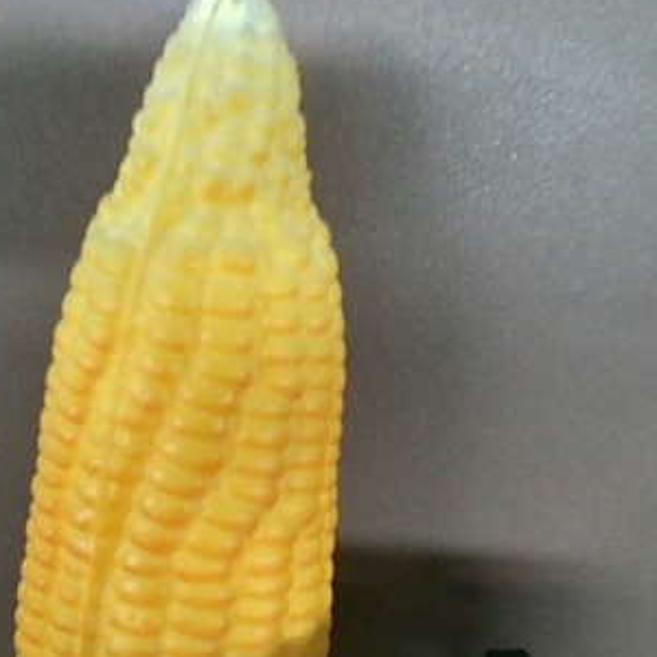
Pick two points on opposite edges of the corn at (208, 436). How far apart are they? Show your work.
Real size ≈ 4.0 cm
Edge pixels: (40, 425), (337, 445)
Size in the image = sqrt((337 - 40)^2 + (445 - 425)^2) = 298 px
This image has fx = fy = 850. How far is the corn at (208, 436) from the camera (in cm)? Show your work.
Distance from the camera = focal length * real size / size in the image = 850 * 4.0 / 298 = 11.4 cm
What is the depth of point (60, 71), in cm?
13.0
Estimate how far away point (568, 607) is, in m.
0.15
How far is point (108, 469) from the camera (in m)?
0.11
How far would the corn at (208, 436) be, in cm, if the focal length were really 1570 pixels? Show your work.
Distance from the camera = focal length * real size / size in the image = 1570 * 4.0 / 298 = 21.1 cm
